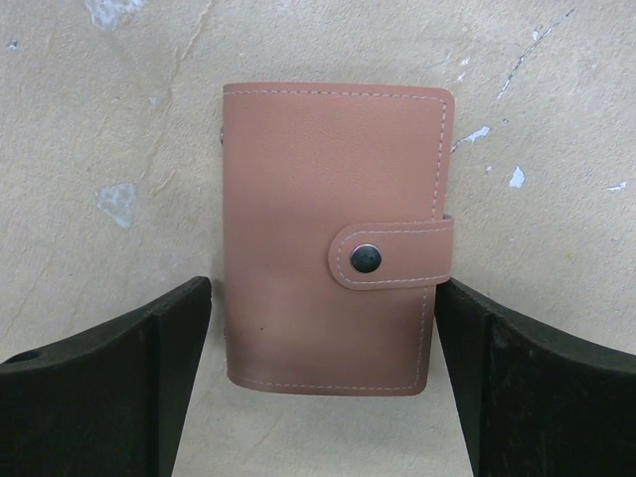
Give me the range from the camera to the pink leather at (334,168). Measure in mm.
Maybe 120mm.
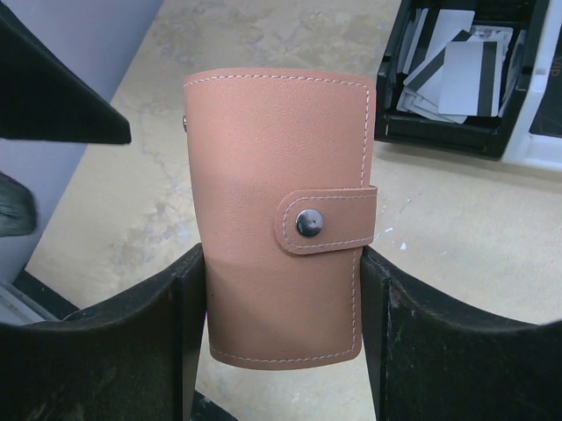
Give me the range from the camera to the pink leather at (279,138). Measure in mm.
Maybe 114mm.
